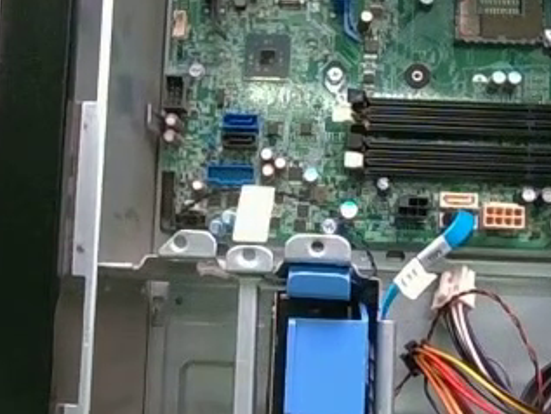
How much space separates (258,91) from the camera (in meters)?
0.33

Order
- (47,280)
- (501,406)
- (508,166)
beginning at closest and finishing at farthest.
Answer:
(47,280) < (501,406) < (508,166)

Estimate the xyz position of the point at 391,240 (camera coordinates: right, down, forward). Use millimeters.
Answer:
(54, 16, 319)

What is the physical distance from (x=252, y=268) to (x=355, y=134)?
0.464 feet

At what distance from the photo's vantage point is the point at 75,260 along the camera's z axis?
0.17 metres

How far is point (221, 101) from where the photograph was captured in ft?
1.08

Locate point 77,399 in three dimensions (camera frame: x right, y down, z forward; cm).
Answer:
(-4.9, 4.8, 16.9)

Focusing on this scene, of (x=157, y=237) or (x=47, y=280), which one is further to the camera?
(x=157, y=237)

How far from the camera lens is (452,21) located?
329 millimetres

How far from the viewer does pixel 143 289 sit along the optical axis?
0.32m

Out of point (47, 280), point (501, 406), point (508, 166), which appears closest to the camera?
point (47, 280)

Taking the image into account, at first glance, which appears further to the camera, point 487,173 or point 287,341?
point 487,173

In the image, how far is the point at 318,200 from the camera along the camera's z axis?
320 mm

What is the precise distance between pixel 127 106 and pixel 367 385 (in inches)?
6.40

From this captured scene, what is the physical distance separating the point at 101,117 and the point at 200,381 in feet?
0.60

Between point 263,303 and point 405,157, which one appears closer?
point 263,303

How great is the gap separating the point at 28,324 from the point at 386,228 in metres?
0.19

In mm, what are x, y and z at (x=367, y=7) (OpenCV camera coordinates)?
(44, -94, 333)

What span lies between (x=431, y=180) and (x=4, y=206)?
20.3cm

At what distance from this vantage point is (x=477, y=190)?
0.32 meters

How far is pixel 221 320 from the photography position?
0.33 meters

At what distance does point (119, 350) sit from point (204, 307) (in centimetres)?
6.4

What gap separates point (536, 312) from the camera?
317 millimetres
